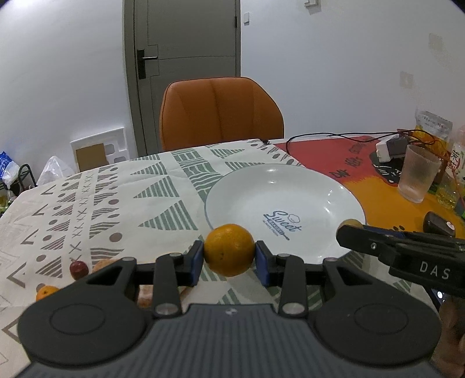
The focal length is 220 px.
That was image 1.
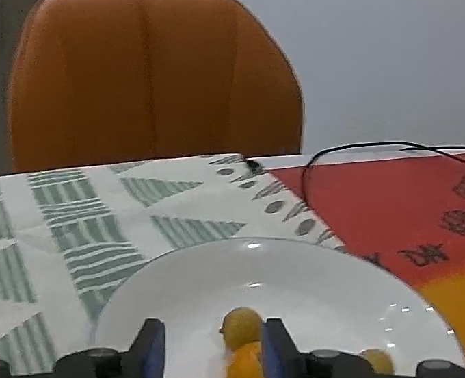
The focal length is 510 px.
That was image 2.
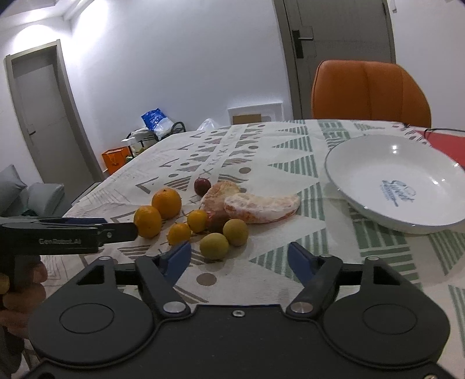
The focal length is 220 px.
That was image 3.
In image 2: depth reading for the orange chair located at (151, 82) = 79.3 cm
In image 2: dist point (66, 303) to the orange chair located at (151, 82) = 53.1 cm
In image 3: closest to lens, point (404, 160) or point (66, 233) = Point (66, 233)
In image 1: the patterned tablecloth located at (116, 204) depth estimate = 32.3 cm
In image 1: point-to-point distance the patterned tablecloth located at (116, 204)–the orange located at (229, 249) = 26.8 cm
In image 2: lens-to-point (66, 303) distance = 32.2 cm
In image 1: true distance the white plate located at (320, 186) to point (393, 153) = 34.0 cm
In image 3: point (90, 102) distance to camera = 209.3 cm
